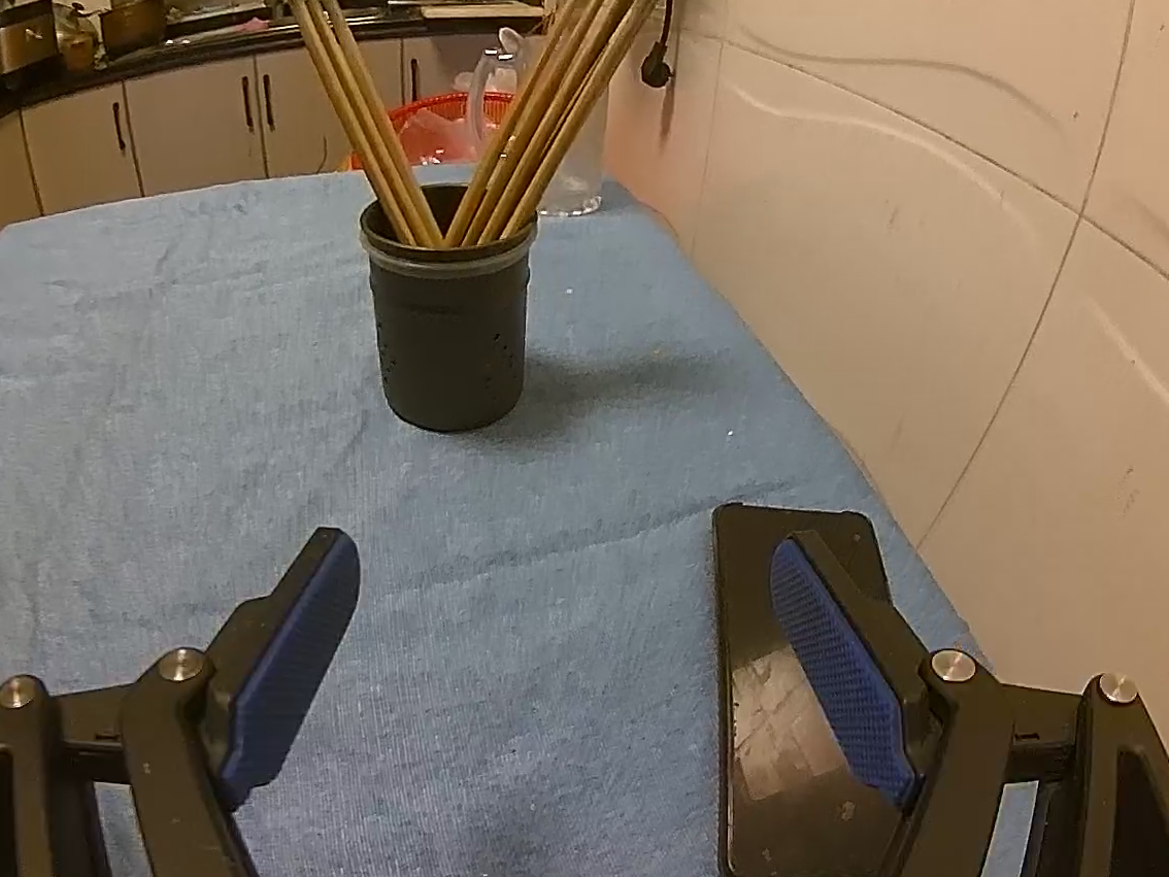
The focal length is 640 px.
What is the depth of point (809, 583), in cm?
9.7
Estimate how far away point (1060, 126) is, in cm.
23.7
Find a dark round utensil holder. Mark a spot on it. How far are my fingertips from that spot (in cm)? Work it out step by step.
Where the fingertips would meet: at (564, 537), depth: about 12.9 cm
Dark round utensil holder: at (457, 338), depth: about 28.0 cm
Forward = object depth - fingertip depth = 28.0 - 12.9 = 15.1 cm
Right of the fingertips: about -4.7 cm
Down from the fingertips: about -4.7 cm
Distance = sqrt(forward^2 + right^2 + down^2) = sqrt(15.1^2 + (-4.7)^2 + (-4.7)^2) = 16.5 cm
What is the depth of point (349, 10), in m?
1.58
